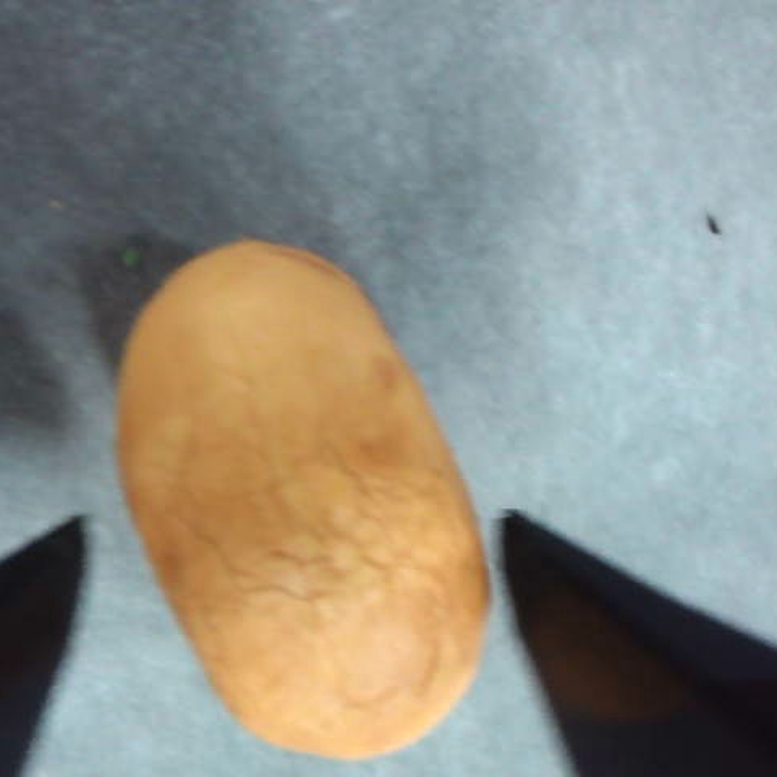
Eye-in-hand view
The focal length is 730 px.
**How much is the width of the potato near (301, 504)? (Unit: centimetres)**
5.1 cm

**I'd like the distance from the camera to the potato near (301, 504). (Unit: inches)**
About 4.3 in.

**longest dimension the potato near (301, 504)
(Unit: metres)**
It's 0.089 m long.

